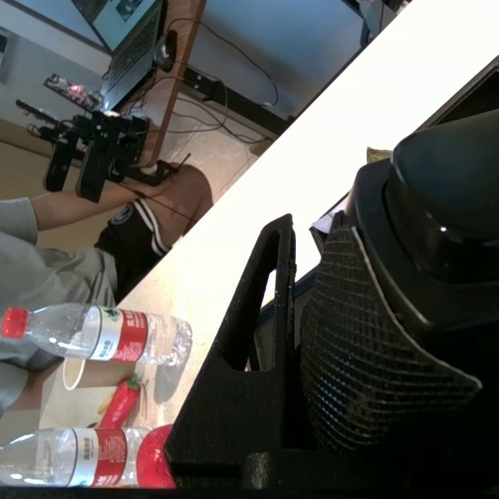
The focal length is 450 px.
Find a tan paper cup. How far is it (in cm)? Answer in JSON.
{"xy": [84, 373], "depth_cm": 60.9}
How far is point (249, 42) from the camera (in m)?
1.72
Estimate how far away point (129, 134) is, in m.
1.07
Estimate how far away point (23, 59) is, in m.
3.27
